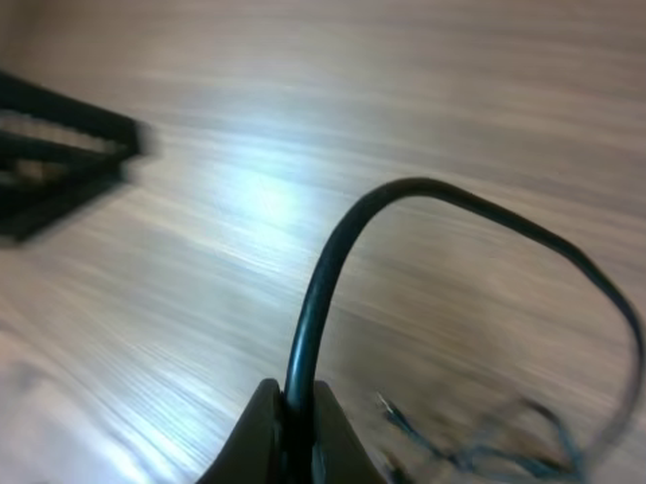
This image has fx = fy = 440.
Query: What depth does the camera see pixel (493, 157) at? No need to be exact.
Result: The depth is 400 mm.
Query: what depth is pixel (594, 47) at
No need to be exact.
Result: It's roughly 387 mm from the lens.
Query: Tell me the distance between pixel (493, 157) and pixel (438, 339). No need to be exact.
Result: My estimate is 169 mm.
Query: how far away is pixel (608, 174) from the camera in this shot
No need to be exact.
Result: 367 mm or so.
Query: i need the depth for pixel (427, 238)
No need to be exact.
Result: It's about 406 mm away.
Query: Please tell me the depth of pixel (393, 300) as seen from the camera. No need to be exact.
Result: About 407 mm.
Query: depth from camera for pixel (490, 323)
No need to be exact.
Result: That's 376 mm.
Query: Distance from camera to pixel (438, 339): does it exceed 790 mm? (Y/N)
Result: N
